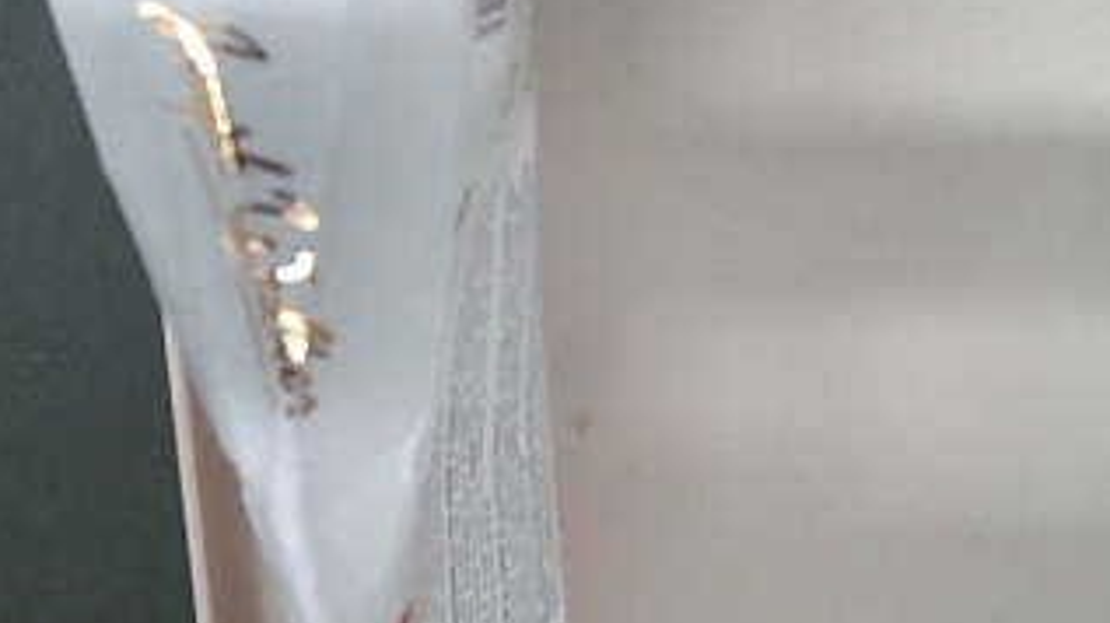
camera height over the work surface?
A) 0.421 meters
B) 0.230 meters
B
